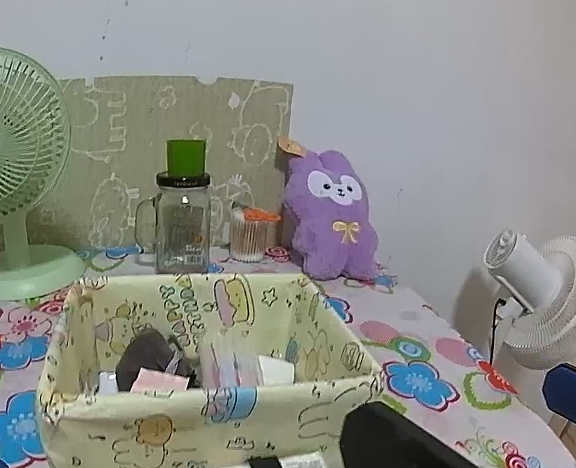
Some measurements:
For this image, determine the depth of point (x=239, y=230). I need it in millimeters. Around 661 millimeters.
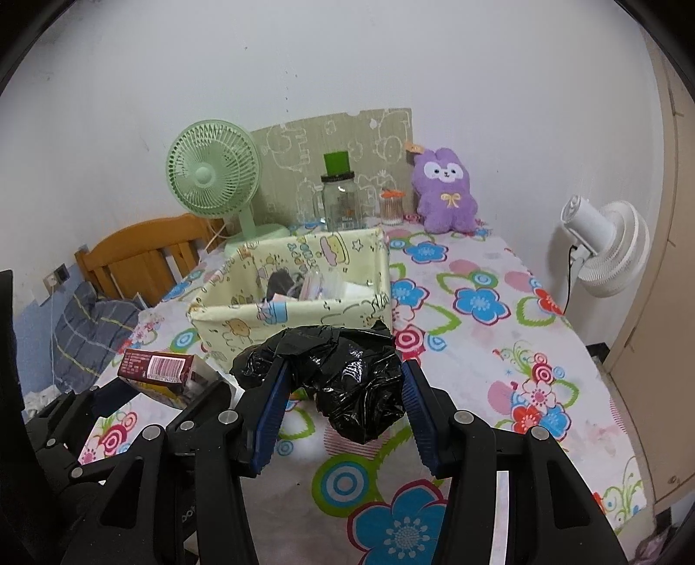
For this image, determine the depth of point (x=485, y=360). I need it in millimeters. Around 252 millimeters.
